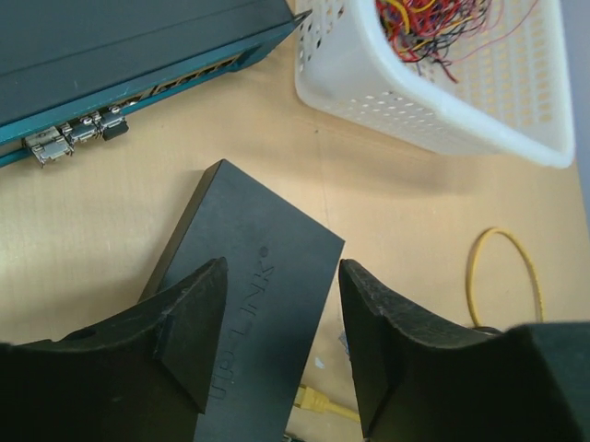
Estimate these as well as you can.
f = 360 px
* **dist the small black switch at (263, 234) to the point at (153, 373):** 13.1cm
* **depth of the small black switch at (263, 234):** 20.5cm
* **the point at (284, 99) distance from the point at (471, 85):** 21.3cm
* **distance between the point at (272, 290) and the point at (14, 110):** 14.0cm
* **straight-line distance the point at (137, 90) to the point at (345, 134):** 17.2cm
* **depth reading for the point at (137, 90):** 15.7cm
